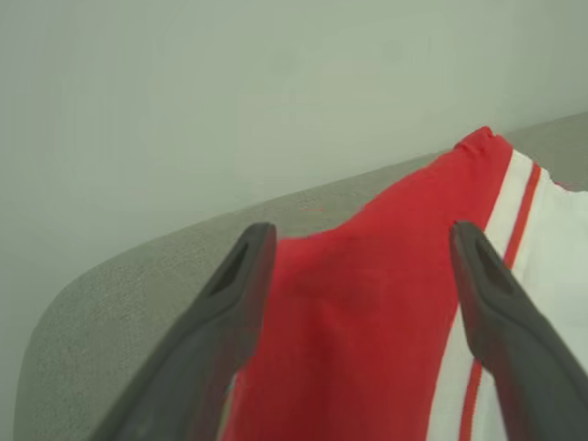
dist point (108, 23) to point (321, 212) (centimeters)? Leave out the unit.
21
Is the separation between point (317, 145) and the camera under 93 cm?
Yep
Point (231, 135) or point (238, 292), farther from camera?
point (231, 135)
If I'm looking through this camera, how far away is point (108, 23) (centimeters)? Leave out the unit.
36
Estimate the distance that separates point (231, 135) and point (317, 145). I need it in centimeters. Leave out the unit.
9
